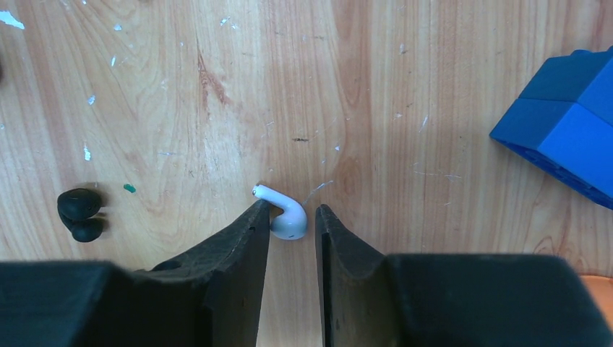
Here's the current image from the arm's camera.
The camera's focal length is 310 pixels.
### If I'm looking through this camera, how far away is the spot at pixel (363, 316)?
53 mm

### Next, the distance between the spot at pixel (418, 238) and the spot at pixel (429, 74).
78 mm

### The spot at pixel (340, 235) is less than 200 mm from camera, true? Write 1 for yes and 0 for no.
1

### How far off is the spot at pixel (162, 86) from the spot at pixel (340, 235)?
102 mm

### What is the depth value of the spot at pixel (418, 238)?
154 mm

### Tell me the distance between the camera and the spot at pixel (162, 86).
138 mm

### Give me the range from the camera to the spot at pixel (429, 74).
132 mm

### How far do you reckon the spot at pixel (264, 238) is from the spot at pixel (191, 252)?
57 mm

